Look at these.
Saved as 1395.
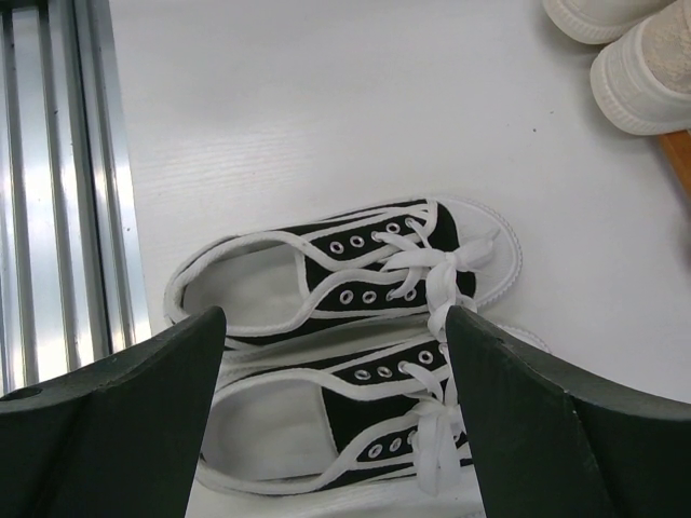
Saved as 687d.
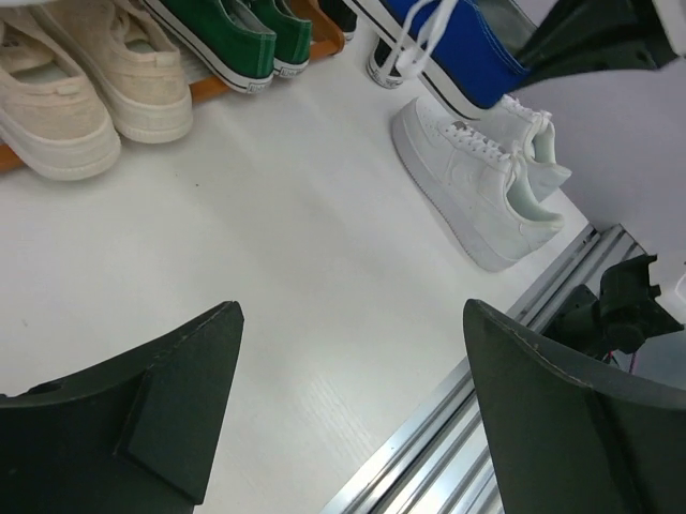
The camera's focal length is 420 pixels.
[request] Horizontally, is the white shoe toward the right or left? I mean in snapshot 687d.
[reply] right
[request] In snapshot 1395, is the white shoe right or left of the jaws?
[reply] right
